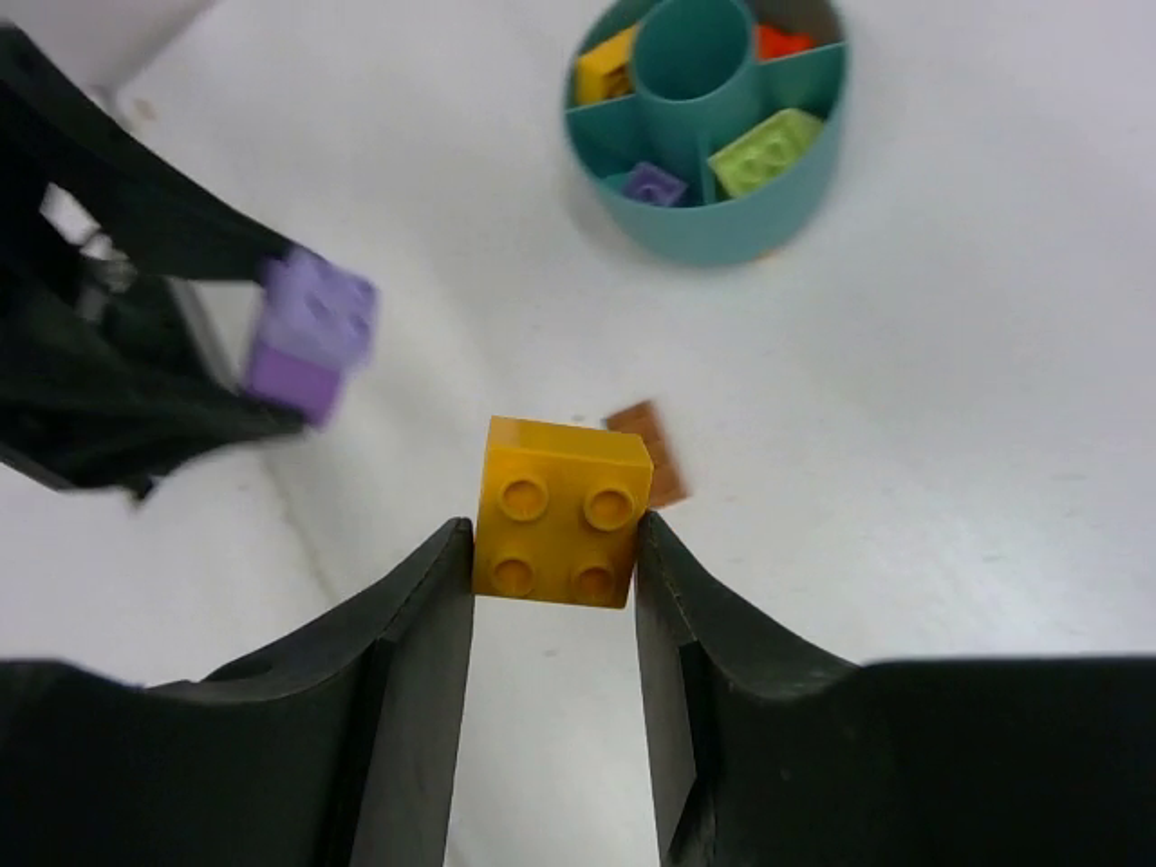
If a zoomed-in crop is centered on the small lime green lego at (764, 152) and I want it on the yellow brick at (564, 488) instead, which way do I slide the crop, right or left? left
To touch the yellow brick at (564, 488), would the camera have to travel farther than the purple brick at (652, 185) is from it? no
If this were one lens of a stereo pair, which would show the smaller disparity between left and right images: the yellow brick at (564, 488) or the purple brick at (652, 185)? the purple brick
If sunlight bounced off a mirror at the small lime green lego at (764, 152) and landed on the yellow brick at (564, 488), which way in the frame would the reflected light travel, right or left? left
